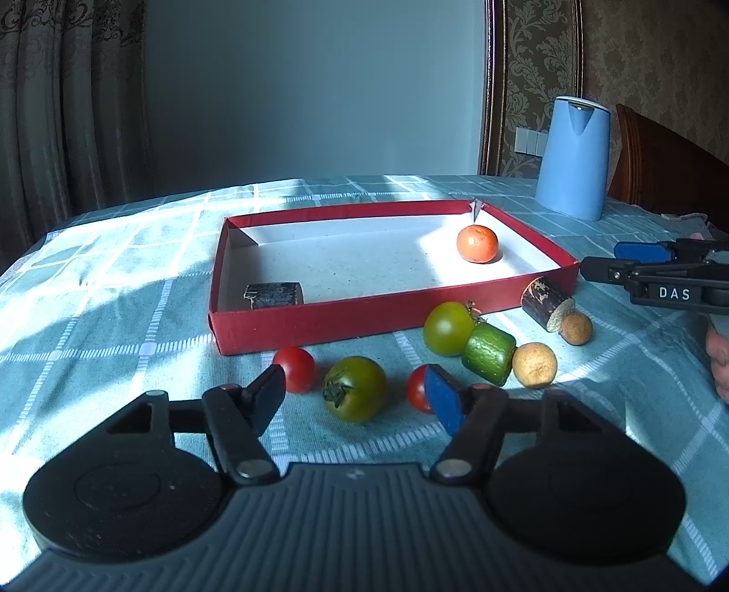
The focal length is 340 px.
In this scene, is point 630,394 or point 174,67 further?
point 174,67

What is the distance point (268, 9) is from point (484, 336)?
4.077 ft

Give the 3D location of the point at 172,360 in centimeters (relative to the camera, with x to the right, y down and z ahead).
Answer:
(-12.1, 4.8, 19.8)

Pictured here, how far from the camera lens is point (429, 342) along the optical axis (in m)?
0.212

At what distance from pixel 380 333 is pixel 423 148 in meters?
1.048

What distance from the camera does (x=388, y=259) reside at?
0.331 m

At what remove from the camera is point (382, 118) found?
1060mm

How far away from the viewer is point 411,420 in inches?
6.58

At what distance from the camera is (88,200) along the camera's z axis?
0.728 meters

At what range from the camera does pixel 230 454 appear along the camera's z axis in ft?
0.210

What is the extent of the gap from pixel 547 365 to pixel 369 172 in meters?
1.084

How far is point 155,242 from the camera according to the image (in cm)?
36.8

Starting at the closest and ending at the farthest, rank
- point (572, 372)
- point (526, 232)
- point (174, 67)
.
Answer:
point (572, 372) < point (526, 232) < point (174, 67)

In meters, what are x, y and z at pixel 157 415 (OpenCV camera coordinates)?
(-0.054, 0.034, 0.076)

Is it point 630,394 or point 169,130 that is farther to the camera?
point 169,130

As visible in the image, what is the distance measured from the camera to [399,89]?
3.301 ft

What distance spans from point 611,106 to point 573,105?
35.42 inches

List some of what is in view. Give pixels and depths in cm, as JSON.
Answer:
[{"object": "red cherry tomato", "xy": [295, 369], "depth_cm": 17.7}, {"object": "red box", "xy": [319, 328], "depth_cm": 21.1}, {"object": "yellow-green tomato", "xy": [449, 328], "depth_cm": 20.1}, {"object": "dark green tomato", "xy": [360, 396], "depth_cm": 15.8}, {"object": "tangerine", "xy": [477, 244], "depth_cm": 31.9}]
